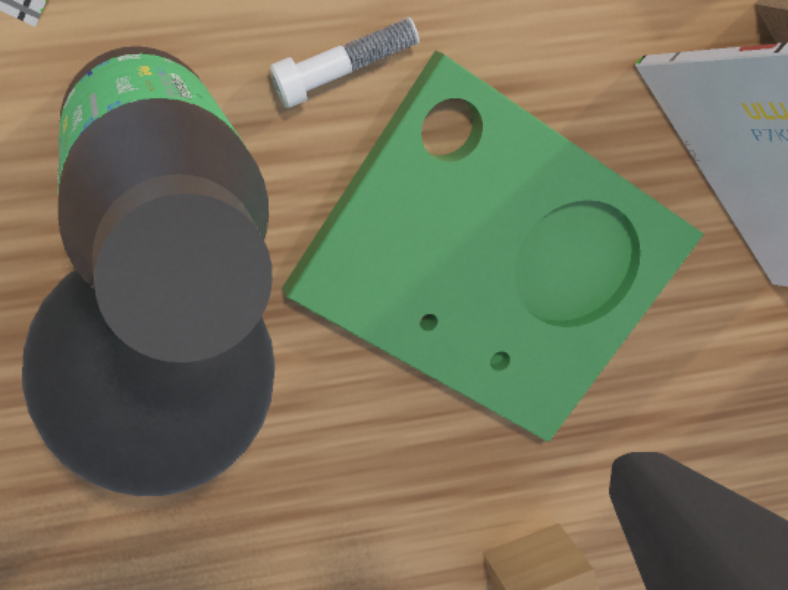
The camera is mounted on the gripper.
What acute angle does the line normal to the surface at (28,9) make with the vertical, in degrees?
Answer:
20°
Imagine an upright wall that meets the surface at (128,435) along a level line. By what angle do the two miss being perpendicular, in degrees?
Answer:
11°
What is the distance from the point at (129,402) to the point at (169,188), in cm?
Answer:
9.0 cm
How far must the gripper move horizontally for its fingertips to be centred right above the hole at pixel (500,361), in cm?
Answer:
12.8 cm
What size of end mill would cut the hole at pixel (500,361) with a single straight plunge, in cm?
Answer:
0.7 cm
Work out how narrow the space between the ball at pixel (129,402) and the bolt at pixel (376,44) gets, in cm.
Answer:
4.7 cm
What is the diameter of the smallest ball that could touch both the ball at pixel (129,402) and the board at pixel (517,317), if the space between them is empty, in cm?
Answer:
1.6 cm
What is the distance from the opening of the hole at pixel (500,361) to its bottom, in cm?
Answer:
0.5 cm
